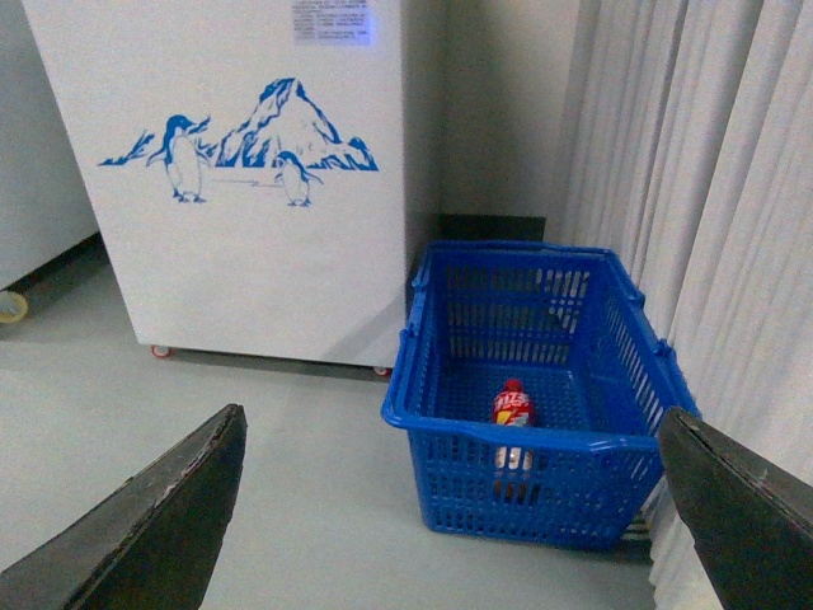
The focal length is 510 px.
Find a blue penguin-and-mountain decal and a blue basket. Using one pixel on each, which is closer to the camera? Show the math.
Blue penguin-and-mountain decal: pixel (286, 136), depth ≈ 68.2 cm
Blue basket: pixel (549, 317), depth ≈ 87.7 cm
Compare the depths: 68.2 < 87.7
Closer to the camera: blue penguin-and-mountain decal
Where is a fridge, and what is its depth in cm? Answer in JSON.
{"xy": [255, 140], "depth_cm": 69.1}
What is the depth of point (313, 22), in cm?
60.5
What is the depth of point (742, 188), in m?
0.474
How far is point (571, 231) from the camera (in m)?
1.014
